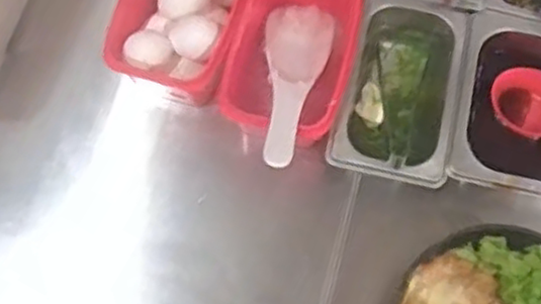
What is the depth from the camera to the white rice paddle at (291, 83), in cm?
63.3
